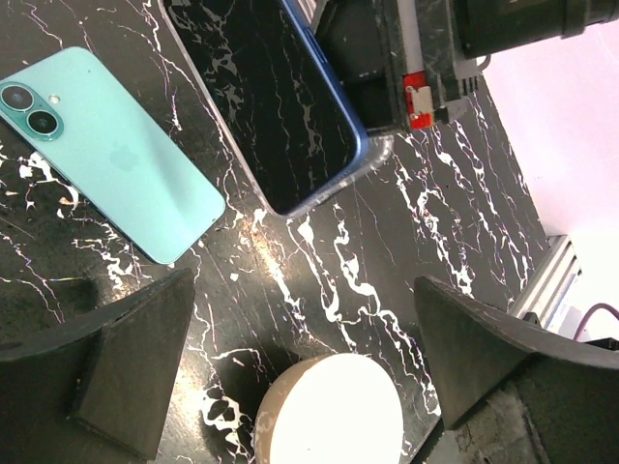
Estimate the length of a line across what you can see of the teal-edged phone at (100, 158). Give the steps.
Real size ≈ 7.1 cm
Edges: (74, 185), (146, 112)
Apparent size = √((146 - 74)² + (185 - 112)²) = 103 px
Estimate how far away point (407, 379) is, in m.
0.39
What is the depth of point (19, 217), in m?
0.22
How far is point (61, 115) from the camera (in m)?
0.23
